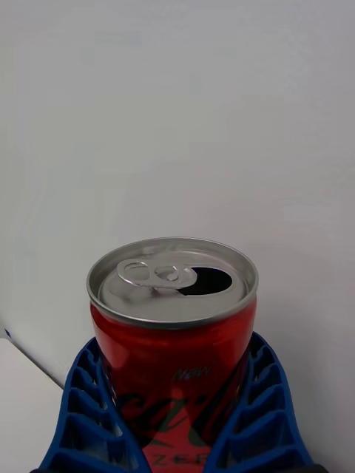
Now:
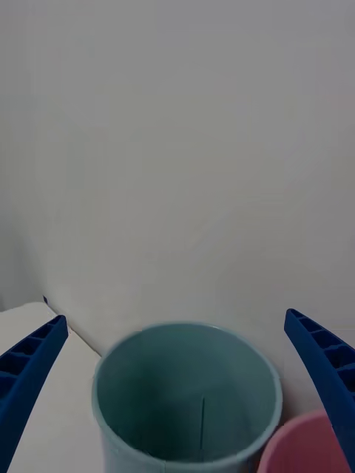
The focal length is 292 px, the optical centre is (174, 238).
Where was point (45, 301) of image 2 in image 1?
[7, 335]
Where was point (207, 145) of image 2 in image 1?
[163, 136]
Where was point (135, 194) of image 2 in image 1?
[77, 212]
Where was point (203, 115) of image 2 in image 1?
[150, 89]
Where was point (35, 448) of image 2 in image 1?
out of view
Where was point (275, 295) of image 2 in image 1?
[297, 356]
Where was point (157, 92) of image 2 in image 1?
[77, 61]
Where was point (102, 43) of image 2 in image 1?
out of view
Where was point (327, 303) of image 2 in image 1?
out of view
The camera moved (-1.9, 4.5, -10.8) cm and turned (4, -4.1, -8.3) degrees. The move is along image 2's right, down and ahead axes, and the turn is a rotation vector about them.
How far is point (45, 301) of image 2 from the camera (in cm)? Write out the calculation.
Same point in image 1: (7, 335)
Lens distortion: small
Without the rotation = (7, 335) rotated by (-4, 4.1, 8.3) degrees = (17, 330)
Parallax in y = 330 - 301 = 29 px
Pixels from centre = 330 - 238 = 92 px
Depth = (focal length * move down - pixels from centre * move ahead) / parallax = (292 * 4.5 - 92 * (-10.8)) / 29 = (1314 - (-993.6)) / 29 = 2307.6 / 29 = 79.6 cm
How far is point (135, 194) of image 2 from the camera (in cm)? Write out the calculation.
Same point in image 1: (77, 212)
Lens distortion: small
Without the rotation = (77, 212) rotated by (-4, 4.1, 8.3) degrees = (103, 221)
Parallax in x = 103 - 135 = -32 px
Pixels from centre = 103 - 174 = -71 px
Depth = (focal length * move right - pixels from centre * move ahead) / parallax = (292 * (-1.9) - (-71) * (-10.8)) / (-32) = (-554.8 - 766.8) / (-32) = -1321.6 / (-32) = 41.3 cm
